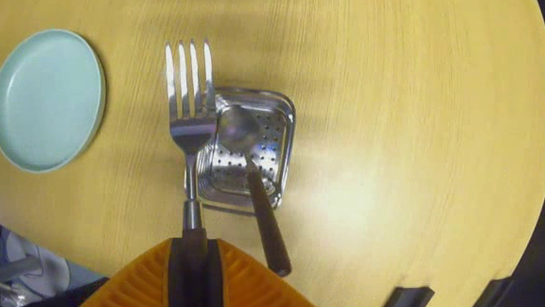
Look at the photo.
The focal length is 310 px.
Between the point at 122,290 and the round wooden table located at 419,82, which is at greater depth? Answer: the round wooden table located at 419,82
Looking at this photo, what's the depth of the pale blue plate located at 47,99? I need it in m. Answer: 0.320m
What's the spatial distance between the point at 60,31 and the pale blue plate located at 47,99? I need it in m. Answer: 0.106m
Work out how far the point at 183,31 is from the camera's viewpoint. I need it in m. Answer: 0.324m
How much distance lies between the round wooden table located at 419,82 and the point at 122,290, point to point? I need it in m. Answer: 0.350m
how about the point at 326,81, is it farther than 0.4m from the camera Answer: no
